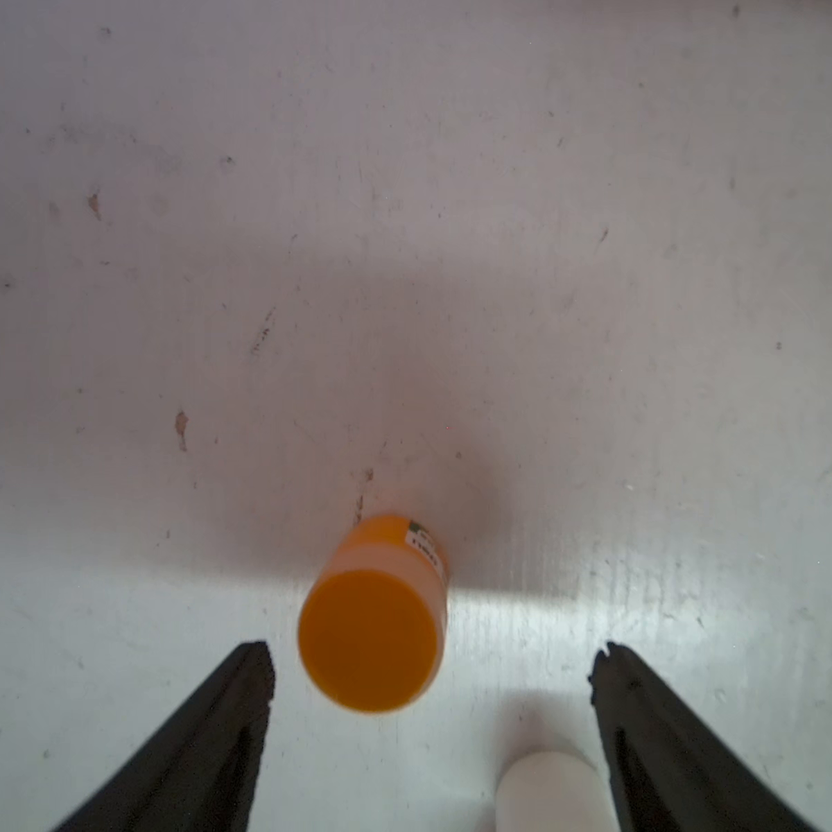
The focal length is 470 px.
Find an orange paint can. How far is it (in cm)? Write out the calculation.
Pixel: (373, 613)
Opposite edges: (304, 605), (446, 622)
Size in pixels = √((446 − 304)² + (622 − 605)²) = 143 px
True size ≈ 3.2 cm
Depth = focal length × true size / size in pixels = 470 × 3.2 / 143 = 10.5 cm
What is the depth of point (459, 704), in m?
0.138
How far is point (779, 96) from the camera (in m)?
0.116
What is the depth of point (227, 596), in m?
0.139
